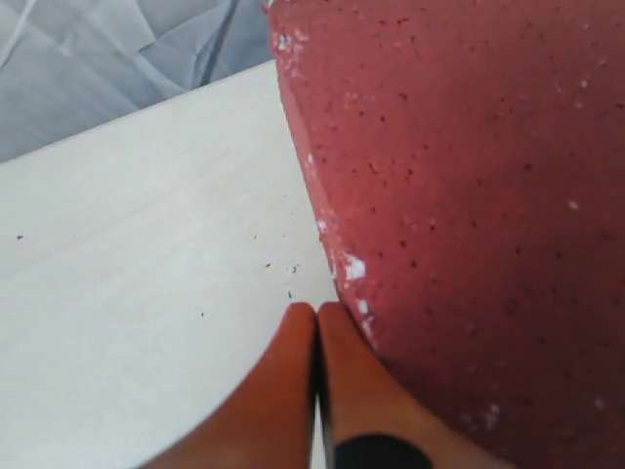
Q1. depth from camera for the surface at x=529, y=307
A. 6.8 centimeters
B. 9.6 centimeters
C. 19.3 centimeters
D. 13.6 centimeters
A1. B

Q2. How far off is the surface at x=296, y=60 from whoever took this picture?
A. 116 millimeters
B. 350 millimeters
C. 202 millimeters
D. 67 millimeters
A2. A

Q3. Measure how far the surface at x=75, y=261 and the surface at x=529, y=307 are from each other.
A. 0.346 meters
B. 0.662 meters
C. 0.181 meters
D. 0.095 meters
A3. C

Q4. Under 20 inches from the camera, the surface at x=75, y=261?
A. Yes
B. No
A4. A

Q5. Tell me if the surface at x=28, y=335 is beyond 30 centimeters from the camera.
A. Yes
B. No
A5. B

